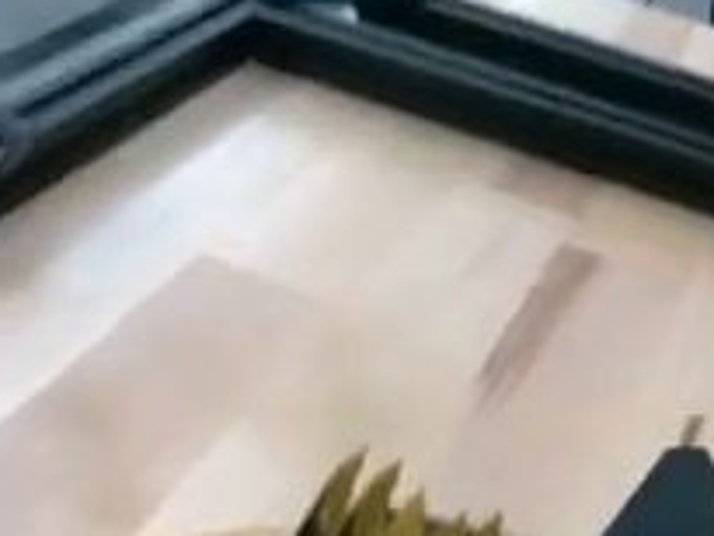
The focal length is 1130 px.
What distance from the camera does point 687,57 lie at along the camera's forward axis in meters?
0.490

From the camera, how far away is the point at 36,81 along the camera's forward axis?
37.2cm

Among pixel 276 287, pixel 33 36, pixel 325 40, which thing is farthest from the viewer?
pixel 33 36

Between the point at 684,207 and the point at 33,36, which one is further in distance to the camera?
the point at 33,36

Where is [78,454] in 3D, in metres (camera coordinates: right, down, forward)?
(-0.060, 0.042, 0.273)

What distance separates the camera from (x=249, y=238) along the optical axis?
34.9 centimetres

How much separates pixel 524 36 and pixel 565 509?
0.768 feet

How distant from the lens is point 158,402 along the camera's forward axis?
28.9 cm

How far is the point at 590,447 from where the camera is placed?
28.6 cm

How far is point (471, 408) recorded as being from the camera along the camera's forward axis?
29.4 centimetres

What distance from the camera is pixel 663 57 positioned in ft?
1.589

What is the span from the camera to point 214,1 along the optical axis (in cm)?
43.5

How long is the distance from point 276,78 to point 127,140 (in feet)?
0.231

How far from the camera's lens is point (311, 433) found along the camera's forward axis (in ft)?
0.929

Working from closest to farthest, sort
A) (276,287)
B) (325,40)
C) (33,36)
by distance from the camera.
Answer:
(276,287), (325,40), (33,36)

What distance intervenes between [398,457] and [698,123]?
21.2 centimetres

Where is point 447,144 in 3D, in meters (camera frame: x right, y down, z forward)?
(0.033, -0.044, 0.407)

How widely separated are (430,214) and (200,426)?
0.389 ft

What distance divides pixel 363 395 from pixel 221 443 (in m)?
0.039

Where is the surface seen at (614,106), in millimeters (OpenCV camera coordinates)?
(99, -63, 430)

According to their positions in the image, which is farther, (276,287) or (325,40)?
(325,40)

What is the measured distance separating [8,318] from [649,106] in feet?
0.793
